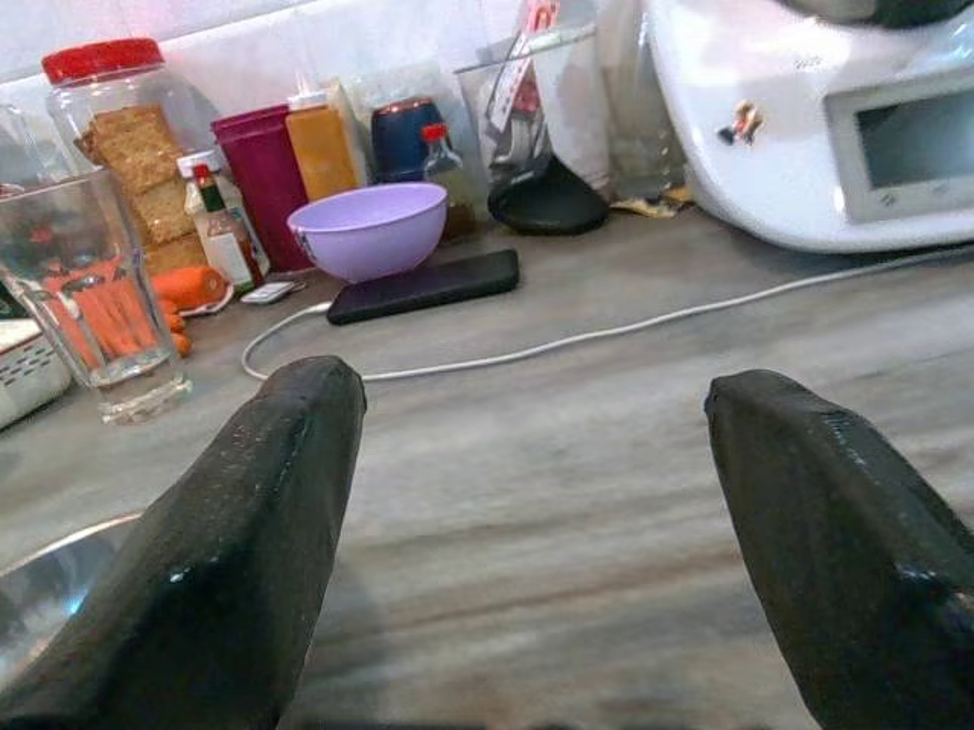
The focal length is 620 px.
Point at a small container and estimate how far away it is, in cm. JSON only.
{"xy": [254, 140], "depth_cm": 59.0}
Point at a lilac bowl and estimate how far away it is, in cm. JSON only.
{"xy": [376, 231], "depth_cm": 48.6}
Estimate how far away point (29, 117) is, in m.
0.687
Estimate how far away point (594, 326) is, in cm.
37.1
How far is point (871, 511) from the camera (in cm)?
6.2
